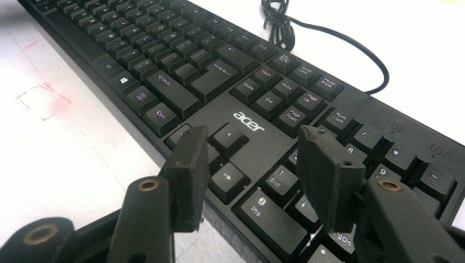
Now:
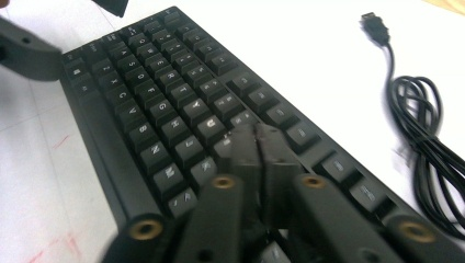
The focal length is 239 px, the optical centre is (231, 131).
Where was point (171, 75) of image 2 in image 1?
out of view
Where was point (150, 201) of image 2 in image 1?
[98, 49]
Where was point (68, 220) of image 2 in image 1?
[42, 78]
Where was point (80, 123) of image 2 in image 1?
[45, 26]
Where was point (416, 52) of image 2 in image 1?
out of view
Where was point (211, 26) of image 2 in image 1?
out of view
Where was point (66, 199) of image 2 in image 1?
[39, 69]
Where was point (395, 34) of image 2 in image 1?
out of view
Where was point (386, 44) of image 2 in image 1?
out of view
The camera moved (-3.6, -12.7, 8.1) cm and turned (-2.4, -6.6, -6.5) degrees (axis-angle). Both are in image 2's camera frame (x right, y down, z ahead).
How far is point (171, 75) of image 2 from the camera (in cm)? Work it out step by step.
Match in image 1: out of view, so can't triangulate
Depth by eye ≈ 17.9 cm
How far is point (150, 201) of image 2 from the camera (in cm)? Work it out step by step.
Match in image 1: (98, 49)
Lens distortion: small
Without the rotation = (98, 49) rotated by (2.4, 6.6, 6.5) degrees = (140, 30)
Shift in y = 30 - 201 = -171 px
Pixels from centre = 30 - 131 = -101 px
Depth = (focal length × move down - pixels from centre × move ahead) / shift = (239 × (-12.7) - (-101) × 8.1) / (-171) = (-3035.3 - (-818.1)) / (-171) = -2217.2 / (-171) = 13.0 cm
